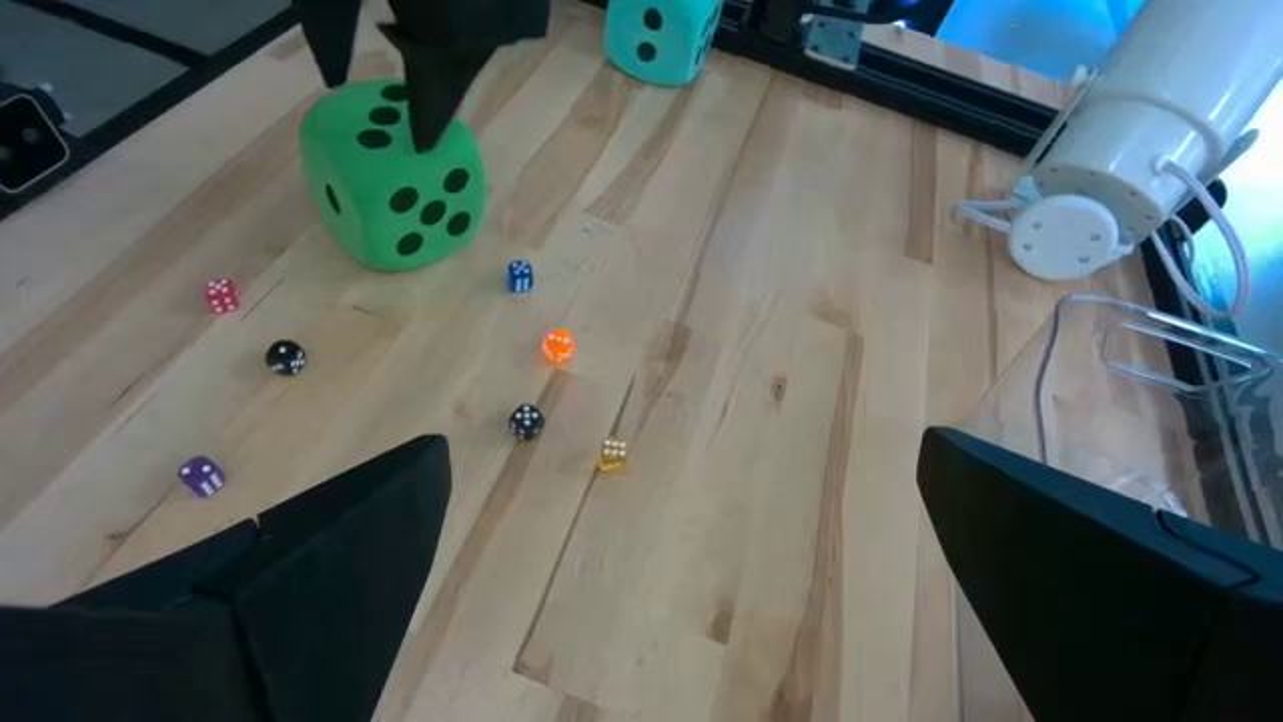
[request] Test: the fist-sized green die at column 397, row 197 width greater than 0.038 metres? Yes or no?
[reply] yes
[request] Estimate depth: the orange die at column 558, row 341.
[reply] 0.370 metres
